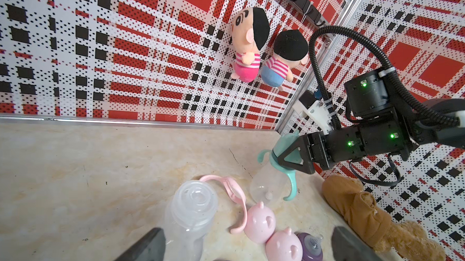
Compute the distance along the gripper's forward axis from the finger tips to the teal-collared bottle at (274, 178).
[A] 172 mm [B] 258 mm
[B]
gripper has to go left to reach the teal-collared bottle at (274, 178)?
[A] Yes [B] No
[B]
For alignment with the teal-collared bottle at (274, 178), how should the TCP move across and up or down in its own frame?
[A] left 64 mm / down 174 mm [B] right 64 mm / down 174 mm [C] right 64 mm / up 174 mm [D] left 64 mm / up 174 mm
[B]
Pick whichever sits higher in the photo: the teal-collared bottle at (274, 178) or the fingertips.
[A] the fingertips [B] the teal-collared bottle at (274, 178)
[B]
